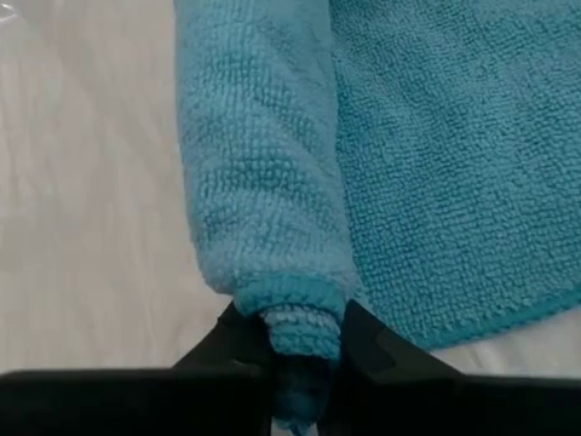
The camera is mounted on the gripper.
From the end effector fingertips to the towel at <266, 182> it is 3 cm.
